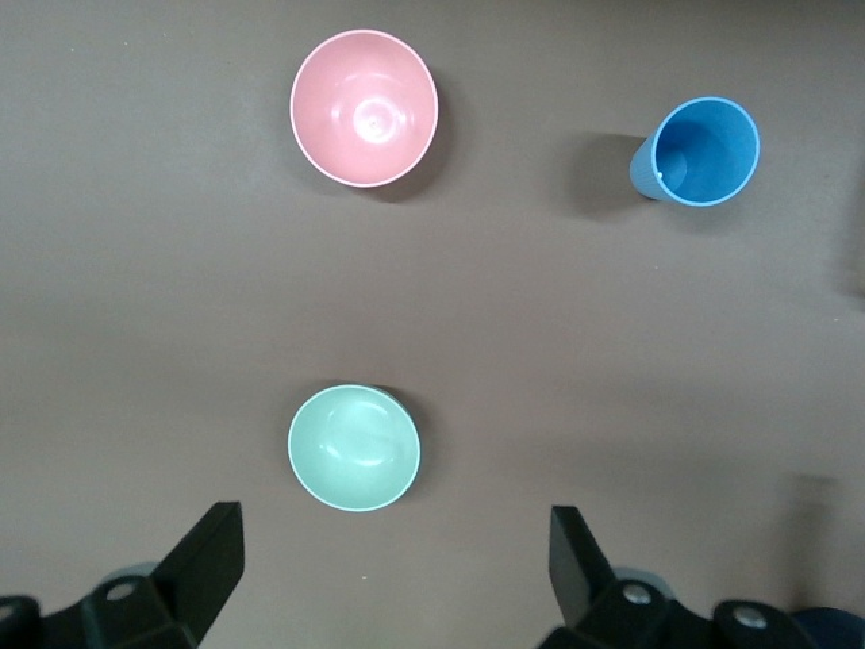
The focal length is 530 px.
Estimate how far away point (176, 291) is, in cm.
56.4
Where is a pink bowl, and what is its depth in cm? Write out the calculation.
Position in the image: (365, 100)
Opposite edges: (364, 30), (364, 185)
Size in the image = 185 - 30 = 155 px
Physical size ≈ 13.6 cm
Distance from the camera = focal length × physical size / size in the image = 530 × 13.6 / 155 = 46.5 cm
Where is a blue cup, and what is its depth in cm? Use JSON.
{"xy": [698, 161], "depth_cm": 48.5}
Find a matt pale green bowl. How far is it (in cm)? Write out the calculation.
Position in the image: (353, 436)
Opposite edges: (288, 448), (419, 448)
Size in the image = 419 - 288 = 131 px
Physical size ≈ 13.6 cm
Distance from the camera = focal length × physical size / size in the image = 530 × 13.6 / 131 = 55.0 cm
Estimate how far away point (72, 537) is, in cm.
62.4
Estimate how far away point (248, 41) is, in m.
0.516
